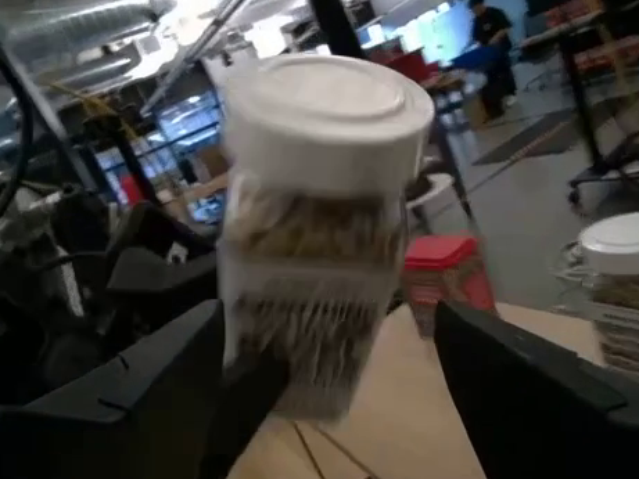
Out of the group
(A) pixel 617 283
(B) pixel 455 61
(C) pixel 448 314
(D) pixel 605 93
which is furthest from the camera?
(B) pixel 455 61

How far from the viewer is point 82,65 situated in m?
4.39

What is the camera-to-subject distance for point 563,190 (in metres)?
3.11

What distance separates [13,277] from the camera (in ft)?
0.56

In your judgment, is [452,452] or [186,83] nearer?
[452,452]

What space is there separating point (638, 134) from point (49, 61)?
4.63 metres

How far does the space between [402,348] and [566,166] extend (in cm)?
360.1

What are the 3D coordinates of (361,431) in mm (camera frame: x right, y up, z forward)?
(30, -143, 335)

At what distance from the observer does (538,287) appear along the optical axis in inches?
86.95

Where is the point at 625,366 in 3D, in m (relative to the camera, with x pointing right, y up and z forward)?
(0.164, -0.068, 0.251)

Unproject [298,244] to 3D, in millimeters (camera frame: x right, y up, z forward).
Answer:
(-5, -1, 105)

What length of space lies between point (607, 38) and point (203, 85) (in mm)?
3800

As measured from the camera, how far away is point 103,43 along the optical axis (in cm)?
423.0

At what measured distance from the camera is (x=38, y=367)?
16.8 centimetres

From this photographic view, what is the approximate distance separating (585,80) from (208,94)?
11.610 ft

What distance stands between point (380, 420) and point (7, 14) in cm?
444.1

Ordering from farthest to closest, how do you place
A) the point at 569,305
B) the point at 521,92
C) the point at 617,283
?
the point at 521,92 > the point at 569,305 > the point at 617,283

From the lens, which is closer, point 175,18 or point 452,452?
point 452,452

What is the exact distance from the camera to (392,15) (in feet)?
15.30

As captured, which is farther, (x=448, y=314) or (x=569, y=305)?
(x=569, y=305)

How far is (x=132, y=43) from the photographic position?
4.57 metres

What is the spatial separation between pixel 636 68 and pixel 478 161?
1.71m

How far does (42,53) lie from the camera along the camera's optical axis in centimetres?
386.8
